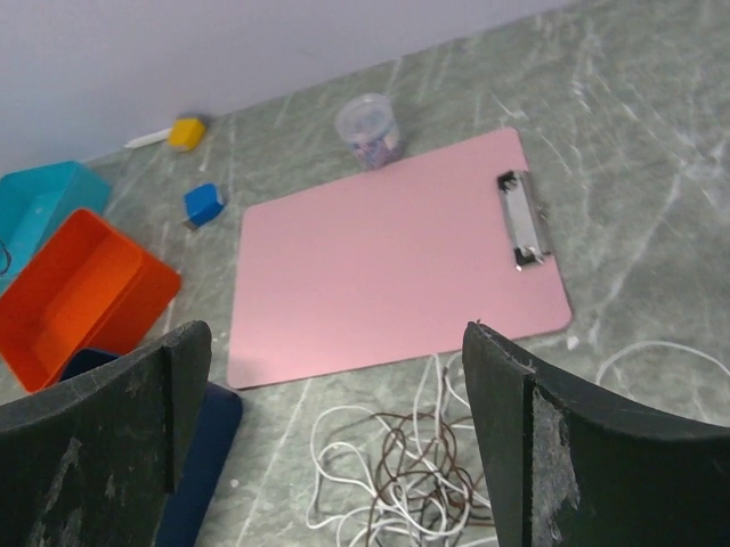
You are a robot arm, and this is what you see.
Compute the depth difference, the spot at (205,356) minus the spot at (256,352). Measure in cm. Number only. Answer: -33.0
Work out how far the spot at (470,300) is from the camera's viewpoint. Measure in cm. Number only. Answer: 41.8
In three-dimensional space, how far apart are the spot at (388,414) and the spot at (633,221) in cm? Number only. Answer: 25.0
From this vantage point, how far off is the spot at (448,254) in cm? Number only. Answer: 44.7
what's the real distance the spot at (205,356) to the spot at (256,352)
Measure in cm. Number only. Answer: 33.9
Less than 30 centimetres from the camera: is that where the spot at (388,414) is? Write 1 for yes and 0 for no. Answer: 0
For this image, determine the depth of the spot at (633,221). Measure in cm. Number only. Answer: 39.9
